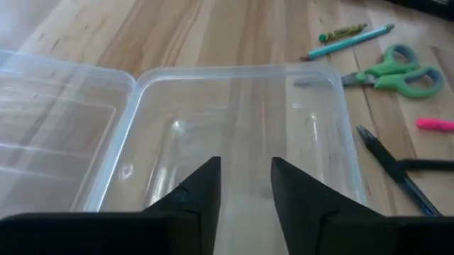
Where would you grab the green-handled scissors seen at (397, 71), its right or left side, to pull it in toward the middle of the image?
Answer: left
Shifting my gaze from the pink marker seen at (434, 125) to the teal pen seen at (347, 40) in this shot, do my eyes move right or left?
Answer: left
